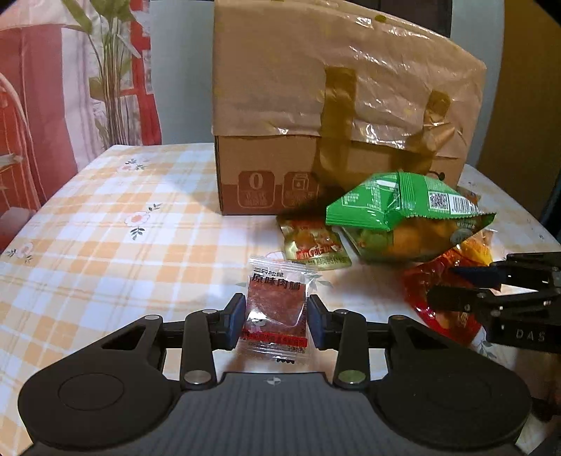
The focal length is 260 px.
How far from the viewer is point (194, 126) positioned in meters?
1.133

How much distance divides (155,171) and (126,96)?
371 mm

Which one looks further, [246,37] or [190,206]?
[190,206]

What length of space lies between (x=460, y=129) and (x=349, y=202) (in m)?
0.191

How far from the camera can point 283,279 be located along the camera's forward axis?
6.68 inches

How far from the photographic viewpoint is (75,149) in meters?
0.404

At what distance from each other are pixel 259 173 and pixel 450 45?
0.244 m

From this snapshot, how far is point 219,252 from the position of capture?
0.236m

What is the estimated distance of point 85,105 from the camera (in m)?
0.397

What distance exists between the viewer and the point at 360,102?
0.207m

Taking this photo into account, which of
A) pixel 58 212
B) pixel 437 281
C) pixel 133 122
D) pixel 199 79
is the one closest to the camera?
pixel 437 281

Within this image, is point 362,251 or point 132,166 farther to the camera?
point 132,166

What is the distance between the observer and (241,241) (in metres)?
0.249

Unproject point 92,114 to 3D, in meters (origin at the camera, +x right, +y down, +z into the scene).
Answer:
(-0.403, -0.272, 0.430)

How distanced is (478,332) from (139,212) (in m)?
0.373

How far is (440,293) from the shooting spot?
168 mm

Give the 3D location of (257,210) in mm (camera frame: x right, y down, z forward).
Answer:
(-18, -28, 278)

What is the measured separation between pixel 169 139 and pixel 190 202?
940mm

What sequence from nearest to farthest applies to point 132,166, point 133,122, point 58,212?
point 58,212, point 132,166, point 133,122

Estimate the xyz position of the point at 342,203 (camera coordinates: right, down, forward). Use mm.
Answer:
(48, -24, 177)

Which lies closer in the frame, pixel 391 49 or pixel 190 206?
pixel 391 49

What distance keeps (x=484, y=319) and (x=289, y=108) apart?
0.731 feet

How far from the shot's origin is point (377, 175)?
196 mm
